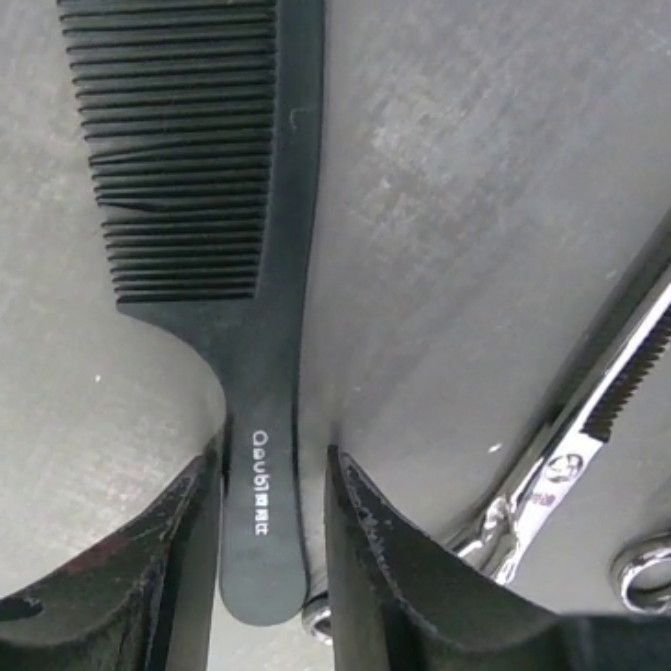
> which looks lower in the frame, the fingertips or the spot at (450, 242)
The fingertips are lower in the frame.
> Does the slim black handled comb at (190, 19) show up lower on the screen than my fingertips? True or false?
False.
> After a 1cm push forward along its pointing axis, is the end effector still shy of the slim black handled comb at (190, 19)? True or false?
true
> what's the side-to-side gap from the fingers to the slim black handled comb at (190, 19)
It's 1.0cm to the left.
